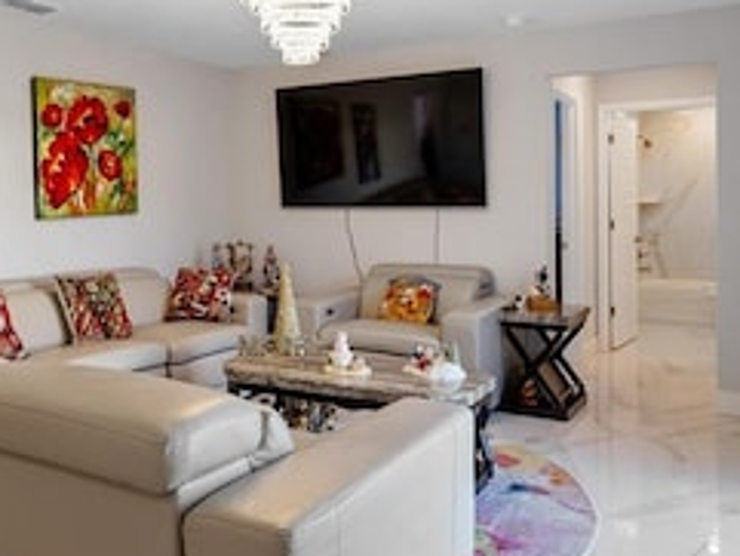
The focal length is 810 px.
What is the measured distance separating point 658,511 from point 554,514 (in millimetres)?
413

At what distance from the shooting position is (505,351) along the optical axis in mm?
5029

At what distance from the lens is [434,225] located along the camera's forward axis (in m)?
5.74

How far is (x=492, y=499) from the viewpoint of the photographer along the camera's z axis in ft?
11.4

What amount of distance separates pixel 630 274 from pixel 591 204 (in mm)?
1095

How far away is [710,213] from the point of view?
33.4ft

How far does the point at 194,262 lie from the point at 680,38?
359 centimetres

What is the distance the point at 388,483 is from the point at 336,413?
2.33 metres

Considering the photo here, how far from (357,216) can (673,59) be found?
2304mm

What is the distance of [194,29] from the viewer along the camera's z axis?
488 centimetres

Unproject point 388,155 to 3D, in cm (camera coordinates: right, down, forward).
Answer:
(9, -88, 573)

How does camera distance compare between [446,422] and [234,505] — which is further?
[446,422]

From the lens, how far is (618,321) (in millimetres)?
6930

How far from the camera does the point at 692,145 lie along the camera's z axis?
10.2m

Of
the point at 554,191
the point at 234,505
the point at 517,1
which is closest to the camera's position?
the point at 234,505

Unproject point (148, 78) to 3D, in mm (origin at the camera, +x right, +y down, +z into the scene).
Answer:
(-1591, -1425, 5533)

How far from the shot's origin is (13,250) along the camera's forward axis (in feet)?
15.1

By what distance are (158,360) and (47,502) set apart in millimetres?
2863

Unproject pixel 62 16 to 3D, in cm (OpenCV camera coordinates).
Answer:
(-182, -154, 451)

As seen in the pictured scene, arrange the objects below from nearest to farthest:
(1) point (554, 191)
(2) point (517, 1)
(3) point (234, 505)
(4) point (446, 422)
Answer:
(3) point (234, 505) < (4) point (446, 422) < (2) point (517, 1) < (1) point (554, 191)

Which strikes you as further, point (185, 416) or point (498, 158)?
point (498, 158)

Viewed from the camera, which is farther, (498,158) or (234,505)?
(498,158)

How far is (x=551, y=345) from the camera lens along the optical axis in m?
4.73
